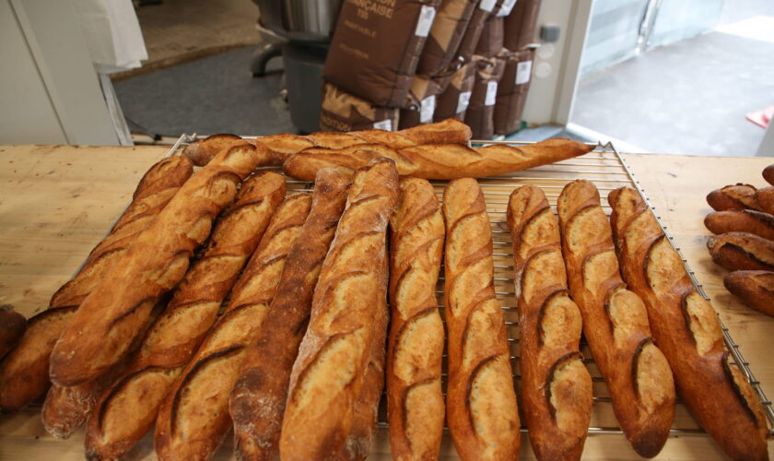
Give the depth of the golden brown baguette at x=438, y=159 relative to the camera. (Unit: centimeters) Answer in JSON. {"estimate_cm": 95.5}
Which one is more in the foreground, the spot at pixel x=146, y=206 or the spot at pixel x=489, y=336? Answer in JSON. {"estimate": "spot at pixel x=489, y=336"}
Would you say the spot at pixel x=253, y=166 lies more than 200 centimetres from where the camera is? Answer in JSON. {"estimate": false}
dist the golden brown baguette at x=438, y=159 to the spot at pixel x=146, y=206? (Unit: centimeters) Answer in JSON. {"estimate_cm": 45.7}
